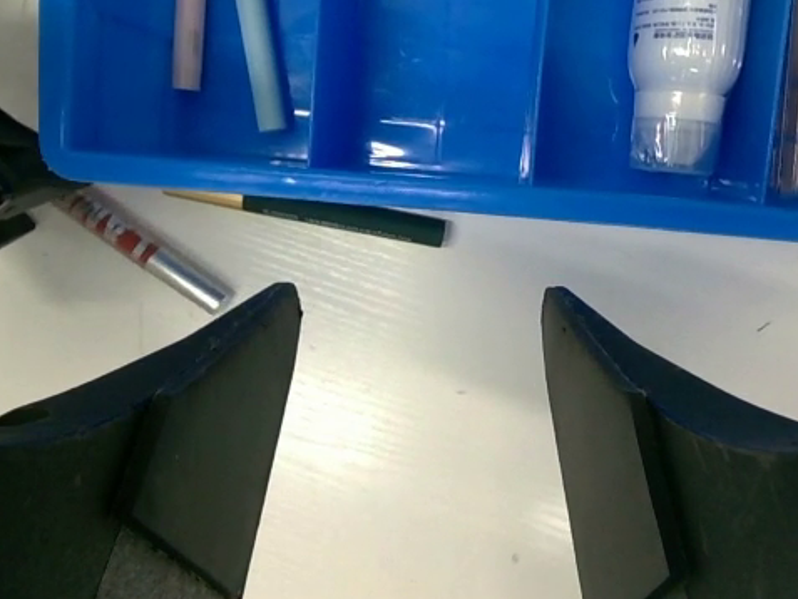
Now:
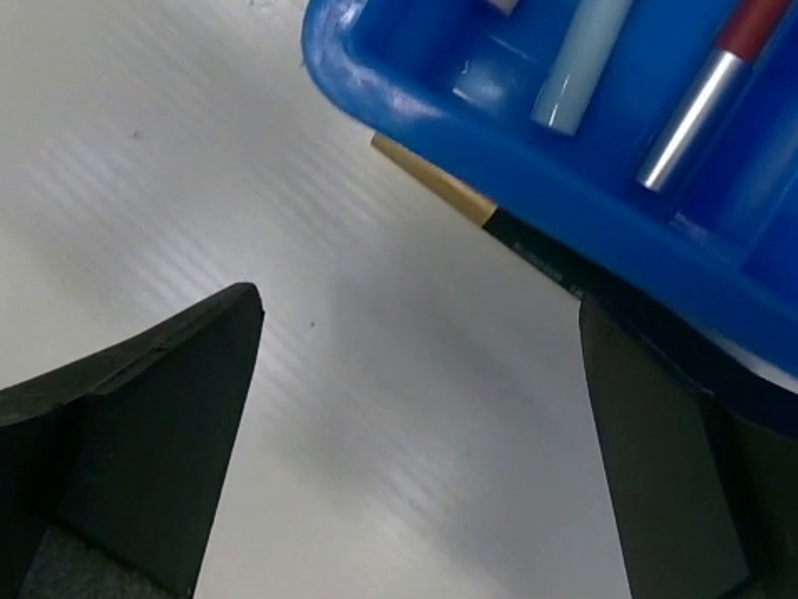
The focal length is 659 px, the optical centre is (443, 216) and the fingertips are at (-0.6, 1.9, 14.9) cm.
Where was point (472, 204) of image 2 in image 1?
[231, 199]
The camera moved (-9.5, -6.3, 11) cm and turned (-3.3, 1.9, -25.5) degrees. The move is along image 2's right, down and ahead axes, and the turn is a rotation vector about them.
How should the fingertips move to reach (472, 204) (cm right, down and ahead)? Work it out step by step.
Same point in image 1: (231, 199)
Lens distortion: small
Without the rotation = (231, 199) rotated by (3.3, -1.9, 25.5) degrees = (243, 66)
Parallax in x = 243 - 472 = -229 px
Pixels from centre = 243 - 443 = -200 px
Depth = (focal length * move right - pixels from centre * move ahead) / parallax = (659 * (-9.5) - (-200) * 11) / (-229) = (-6260.5 - (-2200)) / (-229) = -4060.5 / (-229) = 17.7 cm
Right of the camera = (x - centre x) * depth / focal length = (472 - 443) * 17.7 / 659 = 0.8 cm
Down from the camera = (y - centre y) * depth / focal length = (204 - 216) * 17.7 / 659 = -0.3 cm
From the fingertips = (right, down, depth) - fingertips = (0.8, -0.3, 17.7) - (-0.6, 1.9, 14.9) = (1.4, -2.2, 2.8) cm
Between the fingers? no
